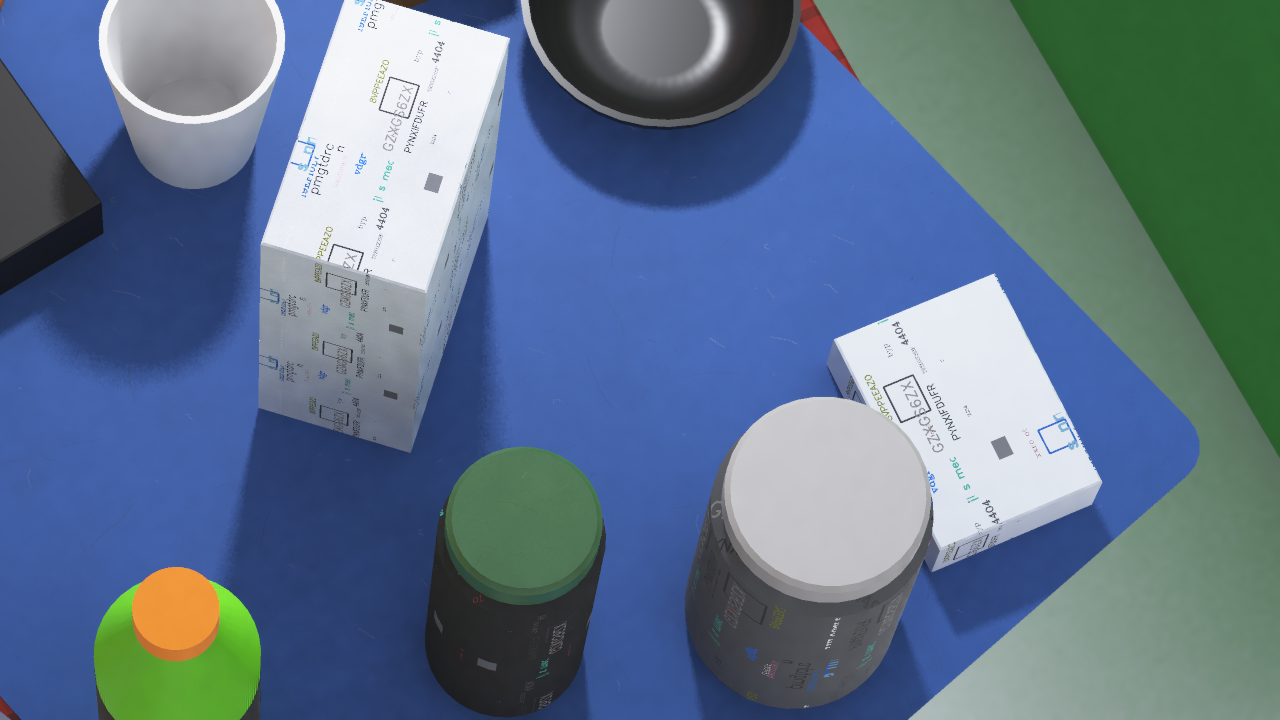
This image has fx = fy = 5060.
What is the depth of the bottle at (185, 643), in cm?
177.9
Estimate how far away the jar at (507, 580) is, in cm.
180.9
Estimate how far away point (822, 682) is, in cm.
188.2
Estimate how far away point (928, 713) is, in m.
2.61
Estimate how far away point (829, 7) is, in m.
2.75
